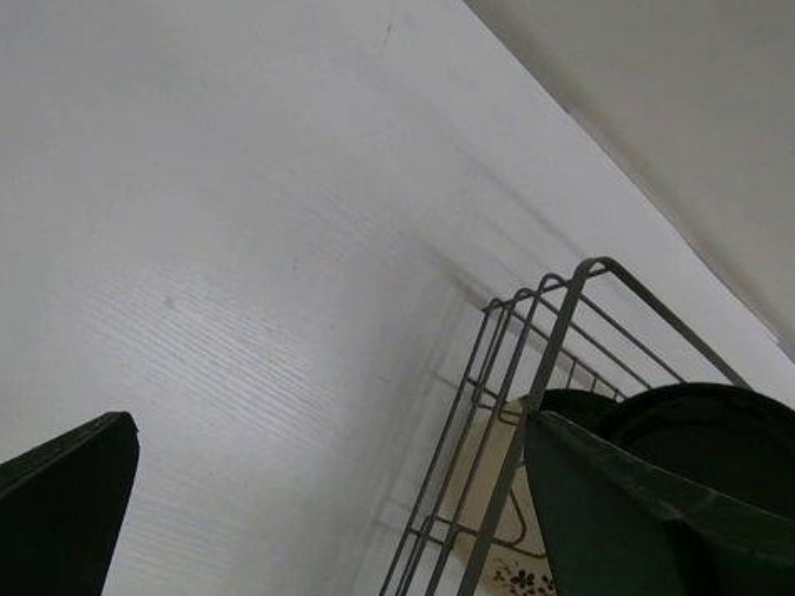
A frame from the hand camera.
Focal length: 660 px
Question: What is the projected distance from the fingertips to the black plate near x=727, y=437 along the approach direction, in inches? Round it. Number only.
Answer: 4

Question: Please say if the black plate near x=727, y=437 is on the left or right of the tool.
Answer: right

